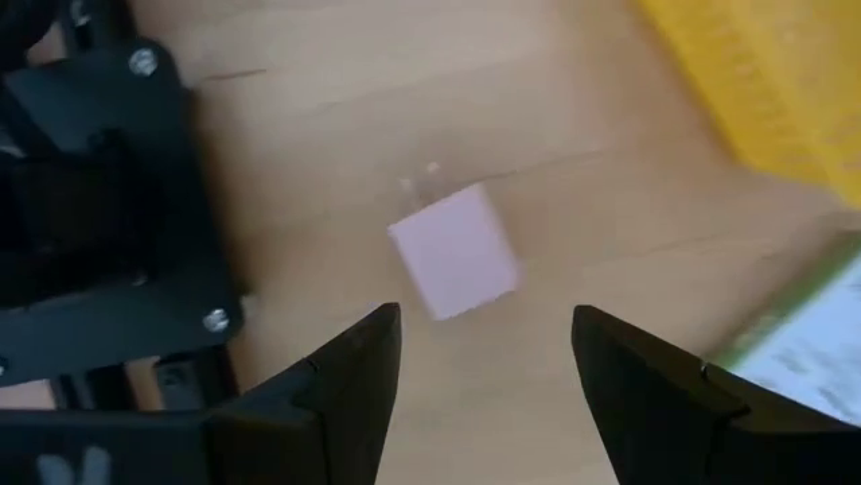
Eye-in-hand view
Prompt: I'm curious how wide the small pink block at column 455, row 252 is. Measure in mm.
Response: 41 mm

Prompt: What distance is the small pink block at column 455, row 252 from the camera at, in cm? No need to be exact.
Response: Somewhere near 17 cm.

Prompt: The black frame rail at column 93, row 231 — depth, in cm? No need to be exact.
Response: Depth: 15 cm.

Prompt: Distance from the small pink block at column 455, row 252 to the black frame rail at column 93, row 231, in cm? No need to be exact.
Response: I'd say 13 cm.

